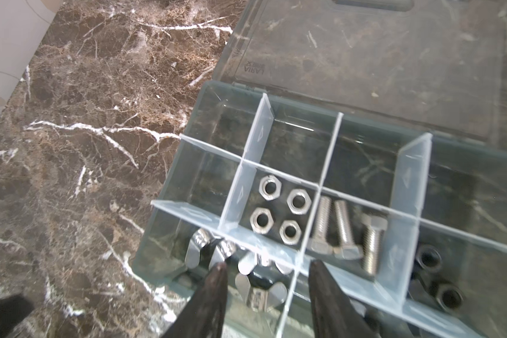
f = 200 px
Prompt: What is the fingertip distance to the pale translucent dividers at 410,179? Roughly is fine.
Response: About 15cm.

